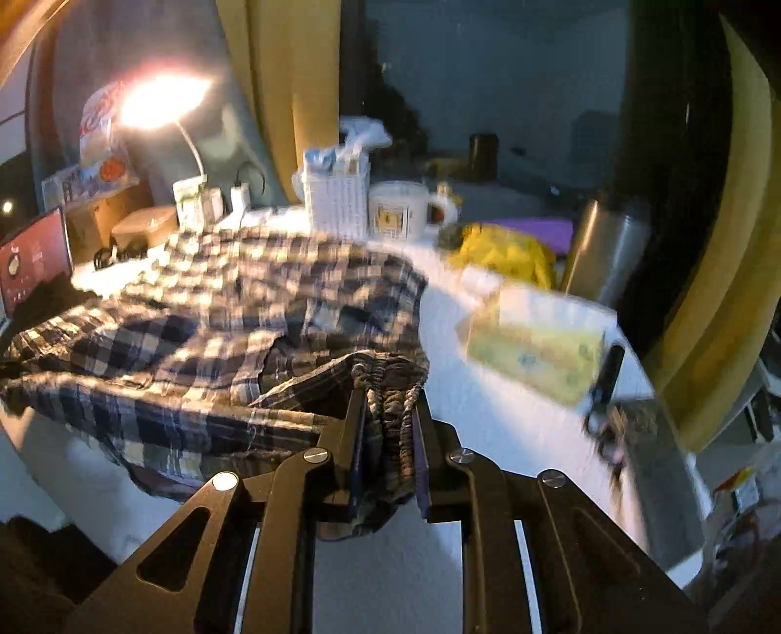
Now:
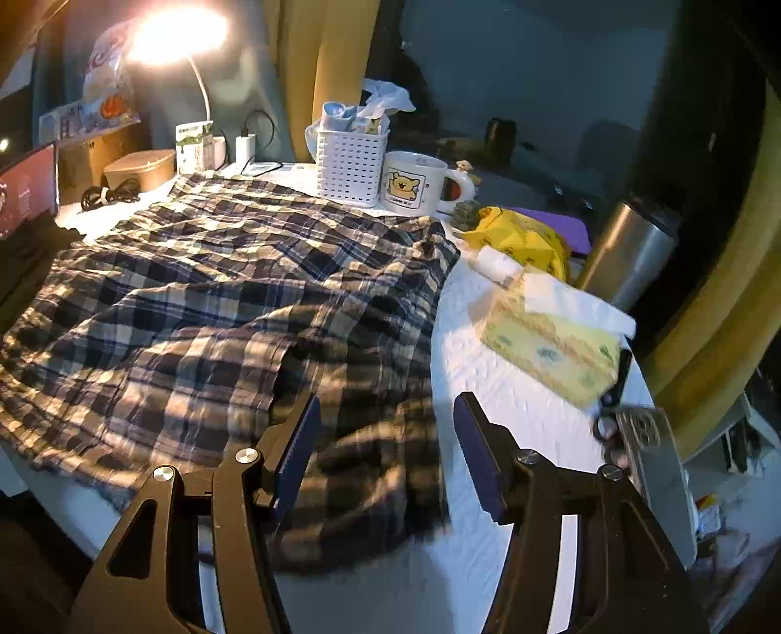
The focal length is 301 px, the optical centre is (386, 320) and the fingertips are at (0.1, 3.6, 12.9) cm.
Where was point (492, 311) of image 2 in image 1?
[472, 328]
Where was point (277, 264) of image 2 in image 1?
[269, 304]
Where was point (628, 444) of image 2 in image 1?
[620, 437]
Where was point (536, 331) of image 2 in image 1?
[514, 340]
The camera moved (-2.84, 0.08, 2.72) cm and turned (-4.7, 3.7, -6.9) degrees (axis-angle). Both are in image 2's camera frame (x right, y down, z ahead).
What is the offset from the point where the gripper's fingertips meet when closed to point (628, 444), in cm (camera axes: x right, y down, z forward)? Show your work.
Match in image 1: (620, 437)
Lens distortion: too large to triangulate
Depth by eye: about 16.7 cm
Right of the camera: about 19.3 cm
Down from the camera: about 9.9 cm
From the fingertips = (right, down, depth) - fingertips = (19.3, 9.9, 16.7) - (0.1, 3.6, 12.9) = (19.2, 6.3, 3.8) cm
If I closed now, would that point be between the fingertips? no
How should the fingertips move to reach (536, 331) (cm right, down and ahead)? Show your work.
Match in image 1: (514, 340)
Lens distortion: too large to triangulate
Depth by eye: about 21.3 cm
Right of the camera: about 11.6 cm
Down from the camera: about 0.9 cm
From the fingertips = (right, down, depth) - fingertips = (11.6, 0.9, 21.3) - (0.1, 3.6, 12.9) = (11.5, -2.7, 8.4) cm
If I closed now, would that point be between the fingertips? no
